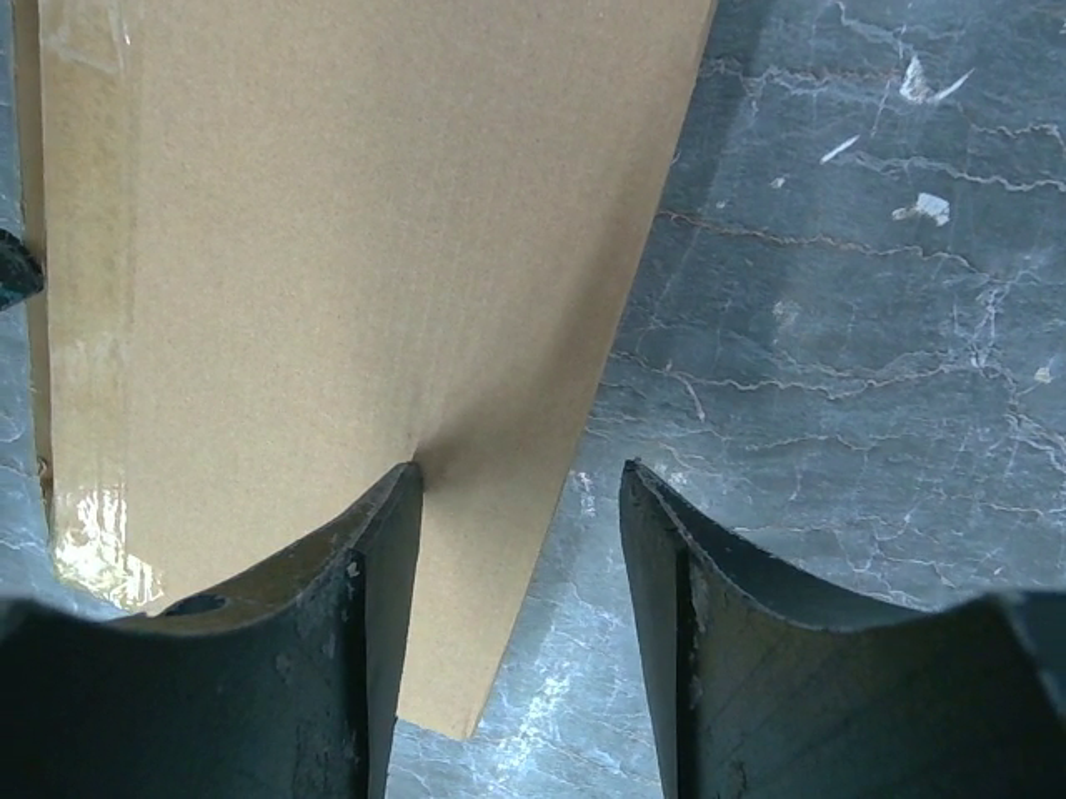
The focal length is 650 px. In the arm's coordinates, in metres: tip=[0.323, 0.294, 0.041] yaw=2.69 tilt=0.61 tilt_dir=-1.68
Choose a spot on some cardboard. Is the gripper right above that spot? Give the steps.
Cardboard: pixel (350, 225)
Where the gripper would land: (521, 478)
Gap right in the image ≈ -0.035 m
Gap up in the image ≈ 0.056 m
Image right, in the arm's axes = (cos(yaw), sin(yaw)) = (cos(2.69), sin(2.69)) = (-0.900, 0.436)
Image up, in the arm's axes = (-sin(yaw), cos(yaw)) = (-0.436, -0.900)
Move = gap right * image right + gap up * image up = -0.035 * (-0.900, 0.436) + 0.056 * (-0.436, -0.900) = (0.007, -0.066) m
Goal = tip + move = (0.323, 0.294) + (0.007, -0.066) = (0.330, 0.228) m
Distance to move = sqrt(0.007^2 + (-0.066)^2) = 0.066 m
Lined up (within 0.02 m)? 0.066 >= 0.02, so no
